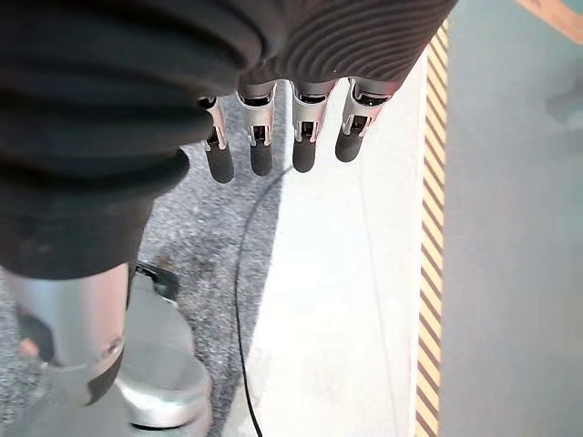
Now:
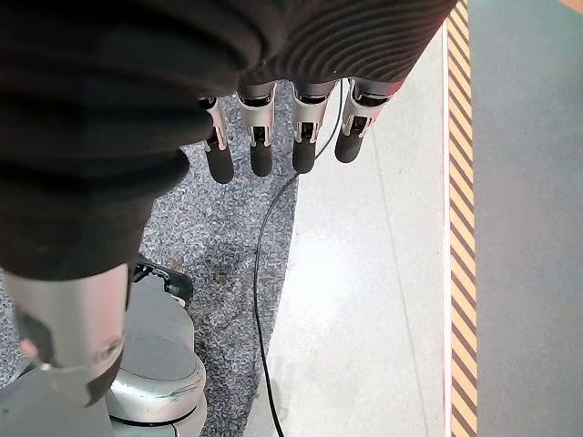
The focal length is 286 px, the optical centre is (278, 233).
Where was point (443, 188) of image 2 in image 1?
[416, 189]
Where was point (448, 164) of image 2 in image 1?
[422, 166]
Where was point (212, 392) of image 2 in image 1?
hidden
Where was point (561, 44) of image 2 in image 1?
[532, 50]
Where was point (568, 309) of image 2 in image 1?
[523, 300]
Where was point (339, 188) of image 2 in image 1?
[321, 188]
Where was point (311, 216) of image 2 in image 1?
[294, 214]
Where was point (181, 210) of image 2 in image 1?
[168, 209]
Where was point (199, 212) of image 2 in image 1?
[185, 211]
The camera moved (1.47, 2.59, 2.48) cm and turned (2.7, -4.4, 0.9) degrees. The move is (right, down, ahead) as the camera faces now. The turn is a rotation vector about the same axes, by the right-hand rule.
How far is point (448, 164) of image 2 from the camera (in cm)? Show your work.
Same point in image 1: (422, 166)
Lens distortion: small
Without the rotation = (422, 166) rotated by (-2.7, 4.4, -0.9) degrees = (448, 175)
Parallax in y = 175 - 164 = 11 px
Pixels from centre = 175 - 233 = -58 px
Depth = (focal length · move down - pixels from centre · move ahead) / parallax = (286 · 2.59 - (-58) · 2.48) / 11 = (740.74 - (-143.84)) / 11 = 884.58 / 11 = 80.4 cm
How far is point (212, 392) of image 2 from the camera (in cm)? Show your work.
Same point in image 1: hidden, so can't triangulate
Depth by eye ≈ 52.4 cm
